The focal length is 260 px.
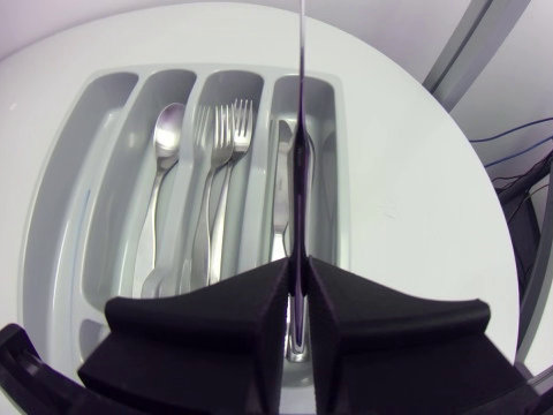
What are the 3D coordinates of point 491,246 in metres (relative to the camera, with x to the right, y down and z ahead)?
(0.248, 0.050, 0.228)

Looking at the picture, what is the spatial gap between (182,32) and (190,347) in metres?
0.452

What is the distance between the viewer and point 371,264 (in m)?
0.218

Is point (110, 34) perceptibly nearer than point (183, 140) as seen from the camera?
No

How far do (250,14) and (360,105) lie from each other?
0.274m

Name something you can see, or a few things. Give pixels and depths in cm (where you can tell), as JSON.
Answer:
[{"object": "knife", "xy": [303, 137]}, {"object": "spoon", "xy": [163, 137], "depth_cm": 23.7}]

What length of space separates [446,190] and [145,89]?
340 mm

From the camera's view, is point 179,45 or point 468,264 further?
point 179,45

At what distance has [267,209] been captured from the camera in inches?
8.59

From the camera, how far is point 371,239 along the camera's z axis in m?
0.227

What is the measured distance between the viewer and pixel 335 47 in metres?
0.338

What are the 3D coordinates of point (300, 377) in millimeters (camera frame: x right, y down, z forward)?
(13, 114, 148)

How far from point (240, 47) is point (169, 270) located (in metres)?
0.310

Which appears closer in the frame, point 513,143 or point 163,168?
point 163,168

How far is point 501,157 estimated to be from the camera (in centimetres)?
64.2

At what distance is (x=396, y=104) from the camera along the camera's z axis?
0.979 feet

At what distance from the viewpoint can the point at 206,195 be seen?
0.738ft

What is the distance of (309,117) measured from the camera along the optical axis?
0.873ft
